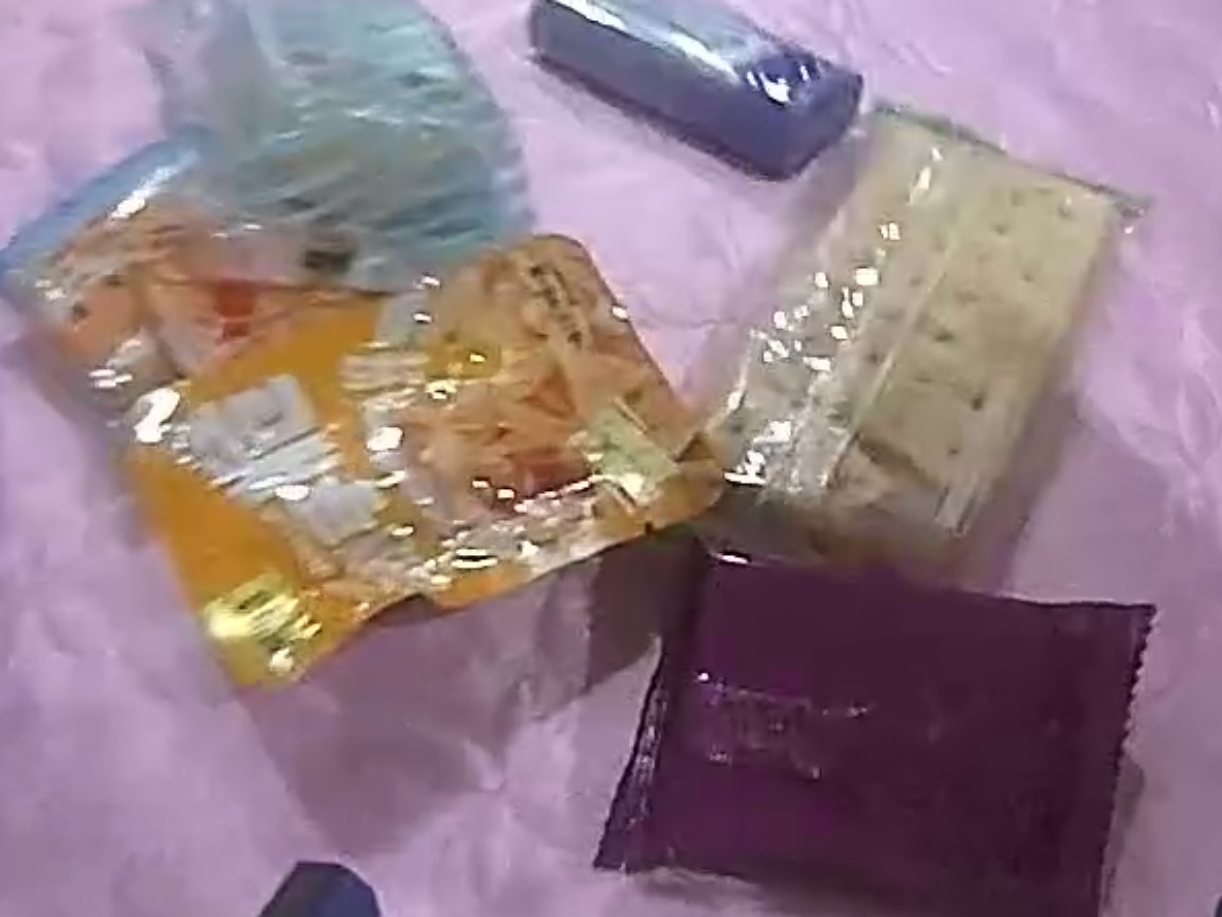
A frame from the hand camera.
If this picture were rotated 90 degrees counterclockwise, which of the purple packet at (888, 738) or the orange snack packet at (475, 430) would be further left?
the orange snack packet
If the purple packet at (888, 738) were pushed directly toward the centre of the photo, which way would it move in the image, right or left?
left
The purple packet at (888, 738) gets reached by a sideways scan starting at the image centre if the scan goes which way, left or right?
right
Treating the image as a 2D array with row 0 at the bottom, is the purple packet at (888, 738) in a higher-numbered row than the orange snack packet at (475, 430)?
no
